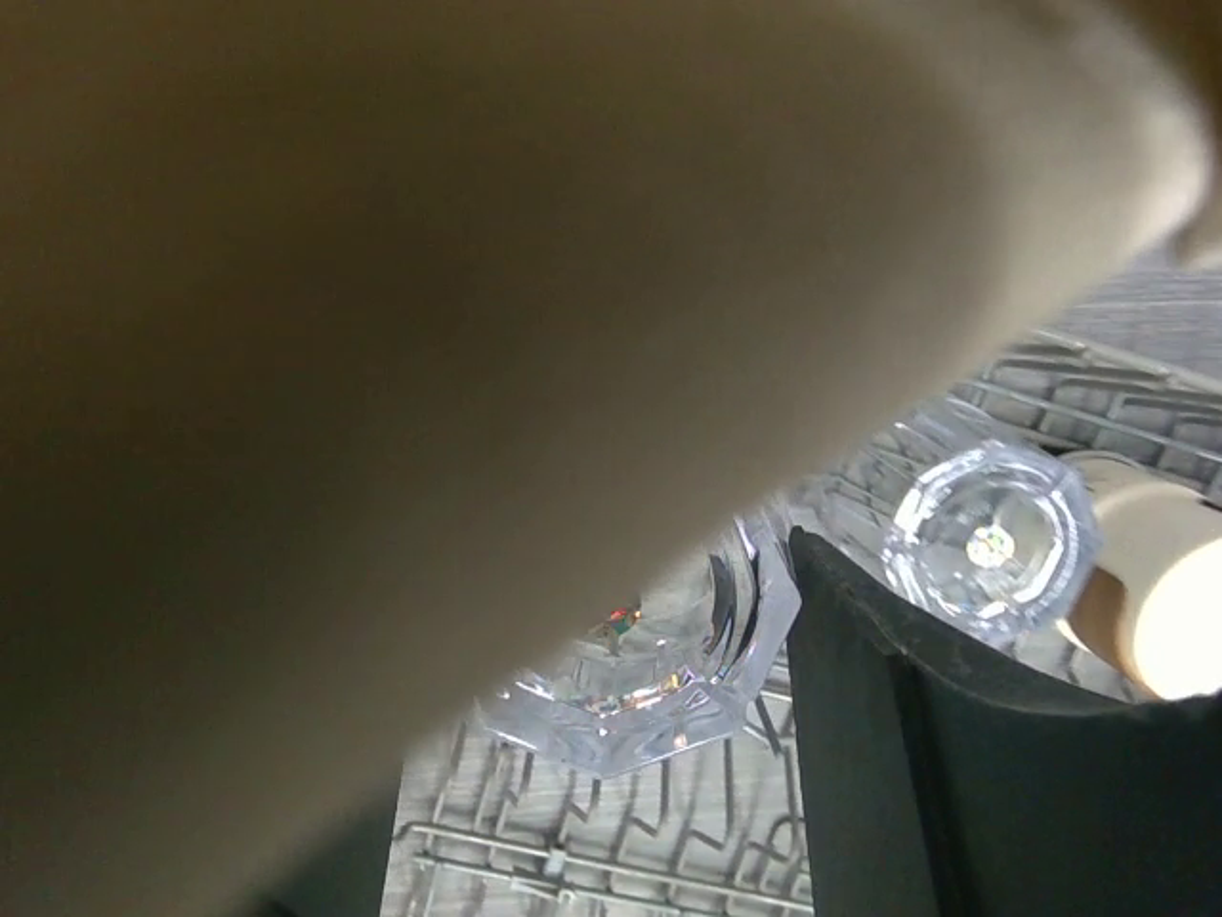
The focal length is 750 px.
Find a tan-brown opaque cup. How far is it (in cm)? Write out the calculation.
Position in the image: (1148, 616)
Edge pixels: (1143, 469), (1143, 684)
Size in the image = 684 - 469 = 215 px
Physical size ≈ 7.4 cm
Depth = focal length * physical size / size in the image = 750 * 7.4 / 215 = 25.8 cm
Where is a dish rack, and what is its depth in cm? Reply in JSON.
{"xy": [503, 831], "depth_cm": 34.6}
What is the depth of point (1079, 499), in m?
0.222
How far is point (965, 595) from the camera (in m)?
0.232
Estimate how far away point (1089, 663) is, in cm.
34.6
